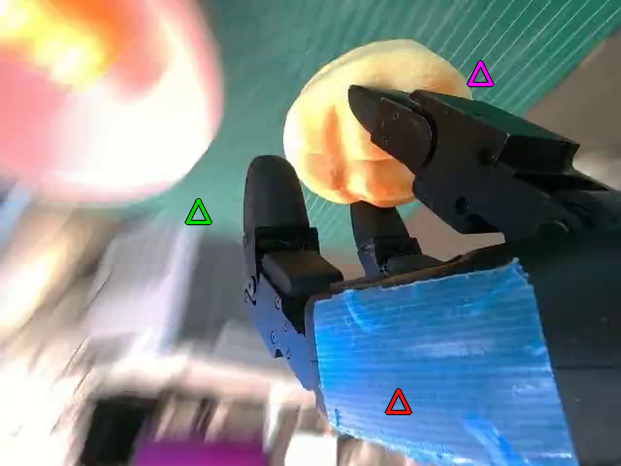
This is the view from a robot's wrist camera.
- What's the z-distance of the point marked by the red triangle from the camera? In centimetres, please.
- 6.3 centimeters
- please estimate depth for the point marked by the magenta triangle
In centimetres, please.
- 25.9 centimeters
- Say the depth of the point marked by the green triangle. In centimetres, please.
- 45.2 centimeters
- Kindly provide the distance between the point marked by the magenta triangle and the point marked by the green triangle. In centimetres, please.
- 32.7 centimeters
